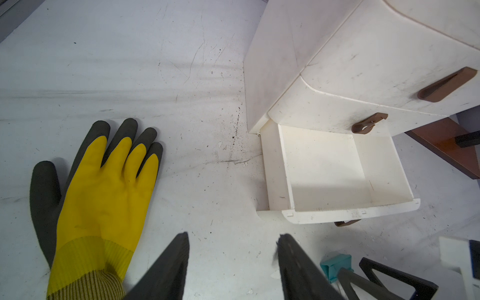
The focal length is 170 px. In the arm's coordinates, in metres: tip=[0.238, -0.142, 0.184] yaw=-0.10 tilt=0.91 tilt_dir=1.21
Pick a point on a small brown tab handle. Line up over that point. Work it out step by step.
Small brown tab handle: pixel (362, 127)
Where the gripper would land: (200, 231)
Gap right in the picture ≈ 0.203 m
Gap up in the picture ≈ 0.127 m
Picture right, in the arm's axes = (cos(yaw), sin(yaw)) = (cos(-0.10), sin(-0.10)) = (0.995, -0.100)
Picture up, in the arm's axes = (-sin(yaw), cos(yaw)) = (0.100, 0.995)
Move = gap right × picture right + gap up × picture up = 0.203 × (0.995, -0.100) + 0.127 × (0.100, 0.995) = (0.215, 0.106) m
New position = tip + move = (0.238, -0.142) + (0.215, 0.106) = (0.453, -0.036) m
Length of the move = √(0.215² + 0.106²) = 0.240 m
Lined up already (within 0.02 m)? 0.240 ≥ 0.02, so no
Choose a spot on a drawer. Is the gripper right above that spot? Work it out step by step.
Drawer: pixel (335, 176)
Where the gripper would land: (200, 231)
Gap right in the picture ≈ 0.264 m
Gap up in the picture ≈ 0.091 m
Picture right, in the arm's axes = (cos(yaw), sin(yaw)) = (cos(-0.10), sin(-0.10)) = (0.995, -0.100)
Picture up, in the arm's axes = (-sin(yaw), cos(yaw)) = (0.100, 0.995)
Move = gap right × picture right + gap up × picture up = 0.264 × (0.995, -0.100) + 0.091 × (0.100, 0.995) = (0.272, 0.064) m
New position = tip + move = (0.238, -0.142) + (0.272, 0.064) = (0.510, -0.078) m
Length of the move = √(0.272² + 0.064²) = 0.279 m
Lined up (within 0.02 m)? 0.279 ≥ 0.02, so no
